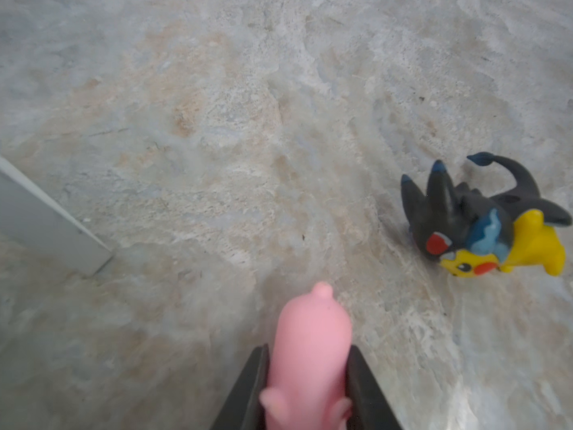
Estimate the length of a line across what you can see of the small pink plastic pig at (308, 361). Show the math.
Actual size ≈ 2.4 cm
Edges: (270, 361), (346, 361)
Size in pixels = 346 − 270 = 76 px
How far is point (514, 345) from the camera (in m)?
0.12
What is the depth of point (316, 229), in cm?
13.3
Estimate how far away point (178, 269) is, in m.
0.12
